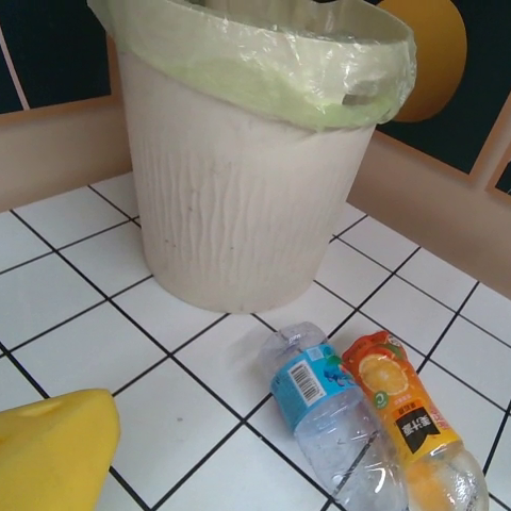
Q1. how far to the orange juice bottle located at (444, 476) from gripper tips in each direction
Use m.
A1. 0.099 meters to the right, 0.234 meters down, 0.154 meters forward

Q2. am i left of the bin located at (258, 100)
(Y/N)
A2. N

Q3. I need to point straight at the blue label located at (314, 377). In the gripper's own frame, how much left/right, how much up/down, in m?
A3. 0.006 meters to the left, 0.174 meters down

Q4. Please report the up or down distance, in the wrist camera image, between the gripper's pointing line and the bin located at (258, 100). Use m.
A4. 0.040 meters up

